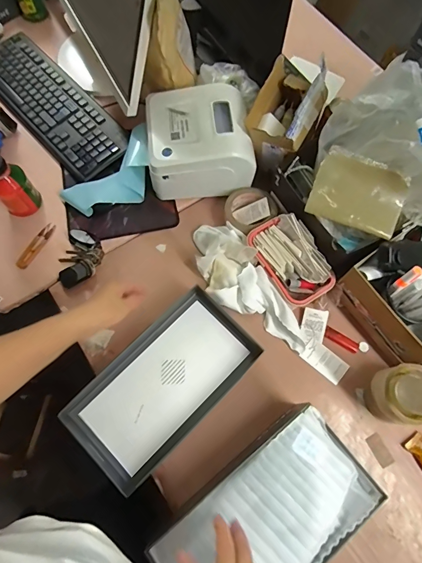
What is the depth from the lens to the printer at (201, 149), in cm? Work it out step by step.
Edges: (199, 84), (199, 198)
Real size across the line of sight ≈ 22.5 cm
Size in pixels = 198 - 84 = 114 px
Focal length ≈ 360 px
Depth = focal length × real size / size in pixels = 360 × 22.5 / 114 = 71.1 cm
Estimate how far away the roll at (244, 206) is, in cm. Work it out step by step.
Edges: (226, 221), (269, 194)
Real size across the line of sight ≈ 10.0 cm
Size in pixels = √((269 - 226)² + (221 - 194)²) = 51 px
Depth = focal length × real size / size in pixels = 360 × 10.0 / 51 = 70.6 cm
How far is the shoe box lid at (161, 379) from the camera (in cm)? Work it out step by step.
Edges: (91, 457), (230, 318)
Real size across the line of sight ≈ 32.8 cm
Size in pixels = √((230 - 91)² + (457 - 318)²) = 197 px
Depth = focal length × real size / size in pixels = 360 × 32.8 / 197 = 59.9 cm
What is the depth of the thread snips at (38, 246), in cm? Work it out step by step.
Edges: (53, 224), (18, 268)
Real size across the line of sight ≈ 10.9 cm
Size in pixels = √((53 - 18)² + (268 - 224)²) = 56 px
Depth = focal length × real size / size in pixels = 360 × 10.9 / 56 = 70.1 cm
